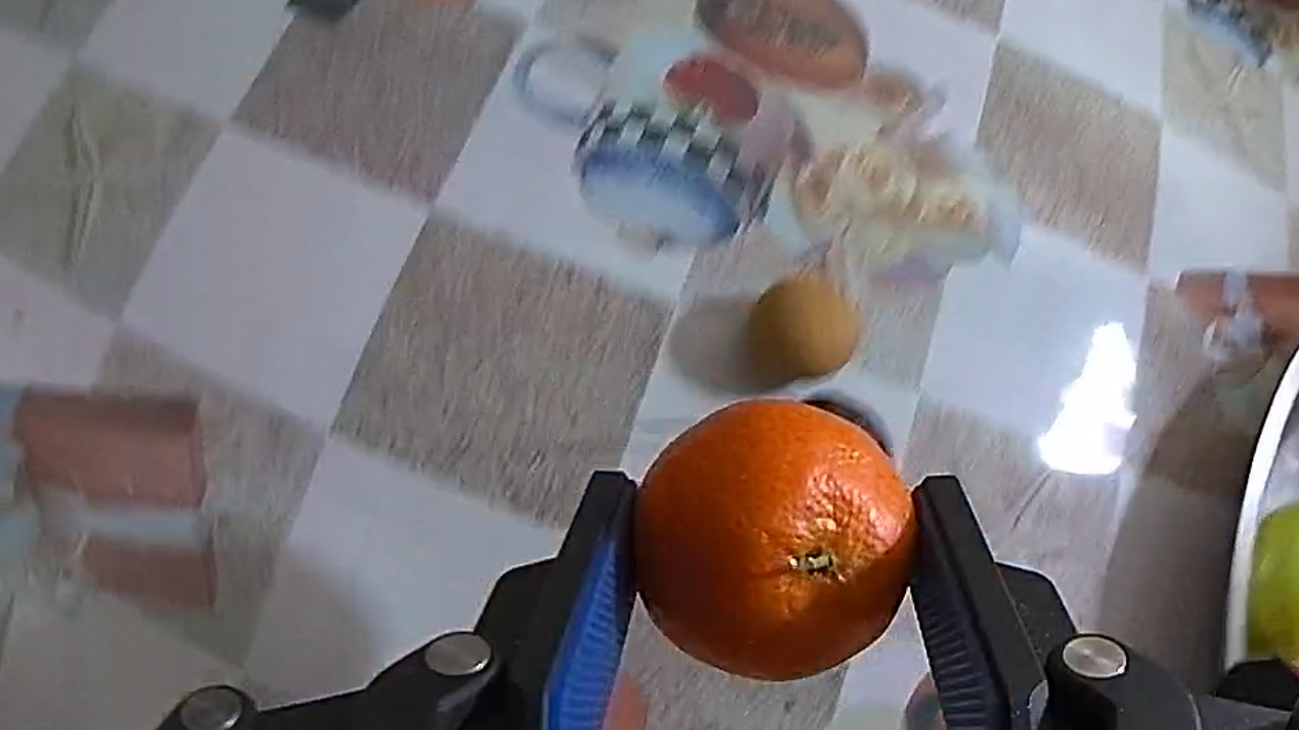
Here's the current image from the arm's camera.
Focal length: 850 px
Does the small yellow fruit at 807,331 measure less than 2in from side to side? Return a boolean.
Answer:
true
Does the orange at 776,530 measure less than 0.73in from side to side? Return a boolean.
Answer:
false
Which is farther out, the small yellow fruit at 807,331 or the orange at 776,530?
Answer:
the small yellow fruit
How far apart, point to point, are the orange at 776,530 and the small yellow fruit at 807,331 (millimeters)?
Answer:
95mm
